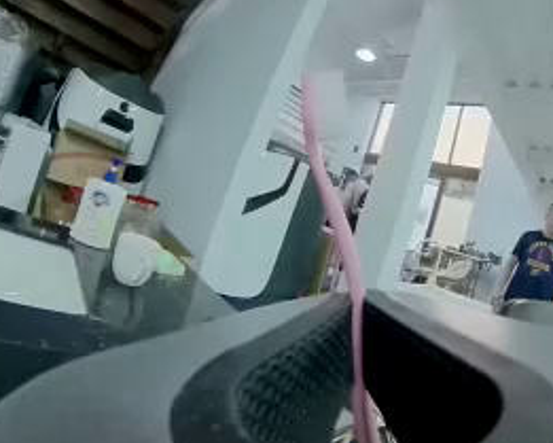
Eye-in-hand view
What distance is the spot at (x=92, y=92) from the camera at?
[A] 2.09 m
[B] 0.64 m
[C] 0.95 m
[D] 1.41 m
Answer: D
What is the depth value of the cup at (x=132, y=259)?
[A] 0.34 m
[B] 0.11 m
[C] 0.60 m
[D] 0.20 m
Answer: C
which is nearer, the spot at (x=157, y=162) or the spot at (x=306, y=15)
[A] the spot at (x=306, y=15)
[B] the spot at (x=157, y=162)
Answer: A
